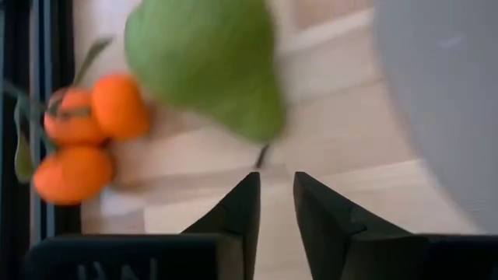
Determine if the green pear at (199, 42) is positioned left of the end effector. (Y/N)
Y
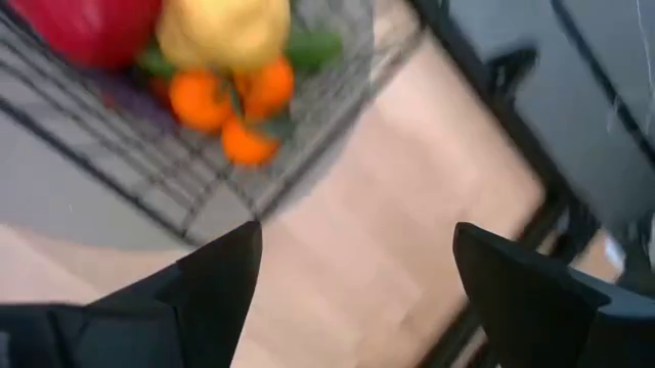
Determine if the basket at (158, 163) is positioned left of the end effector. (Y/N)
Y
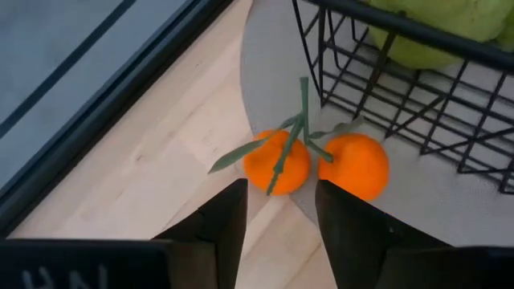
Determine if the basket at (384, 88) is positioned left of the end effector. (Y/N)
N
